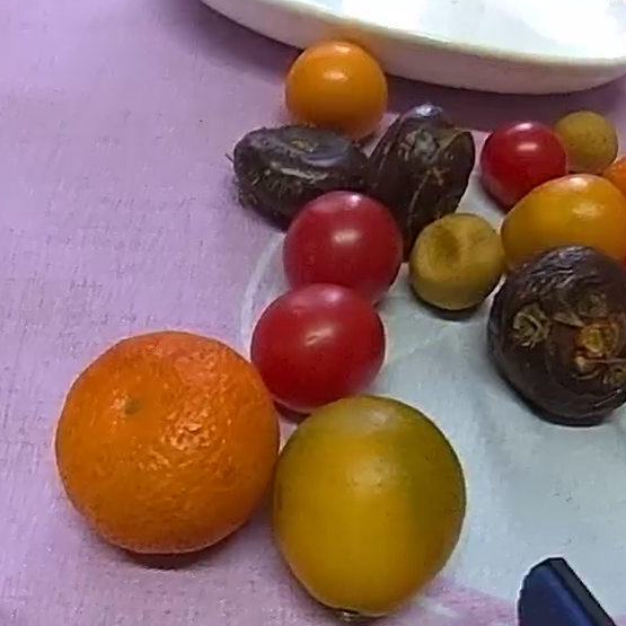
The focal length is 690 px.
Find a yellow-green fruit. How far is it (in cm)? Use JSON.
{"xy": [366, 510], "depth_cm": 11.7}
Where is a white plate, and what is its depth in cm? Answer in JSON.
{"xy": [453, 1], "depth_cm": 31.2}
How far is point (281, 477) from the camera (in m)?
0.128
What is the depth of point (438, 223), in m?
0.178
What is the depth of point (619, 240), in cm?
17.3
